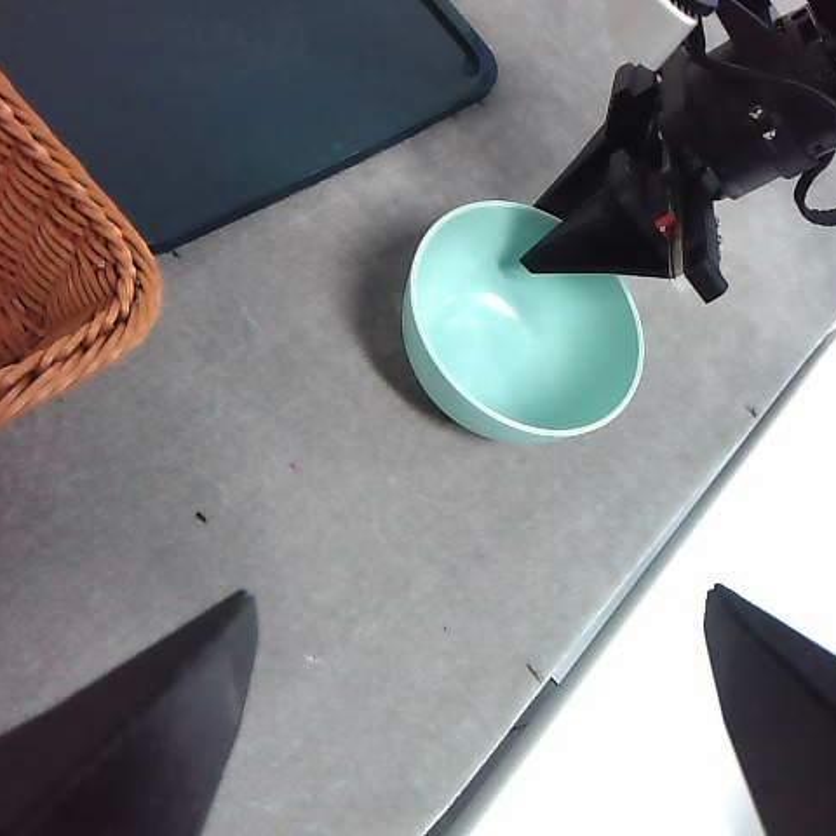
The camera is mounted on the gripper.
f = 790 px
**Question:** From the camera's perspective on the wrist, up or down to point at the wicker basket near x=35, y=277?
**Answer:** up

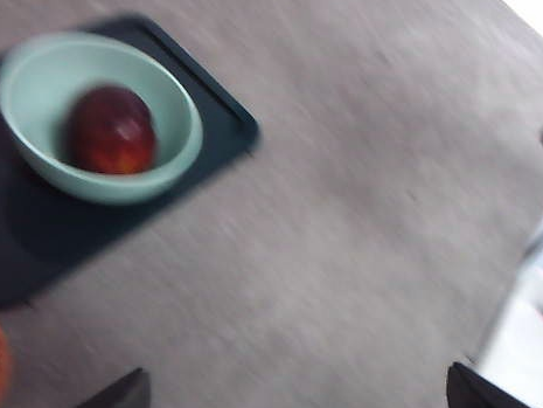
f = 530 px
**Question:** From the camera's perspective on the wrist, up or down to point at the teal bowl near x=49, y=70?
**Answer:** up

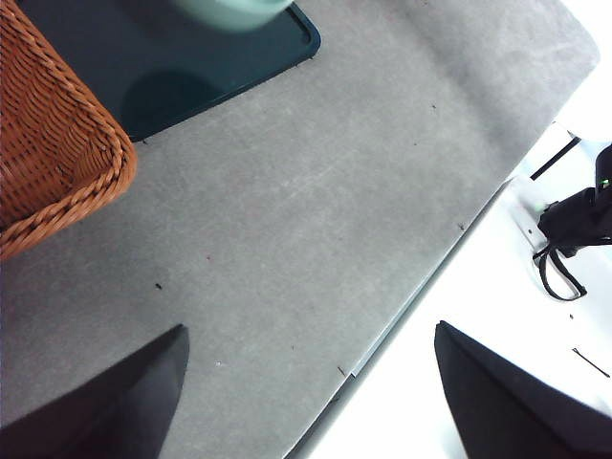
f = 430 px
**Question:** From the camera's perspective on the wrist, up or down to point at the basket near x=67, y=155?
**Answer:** up

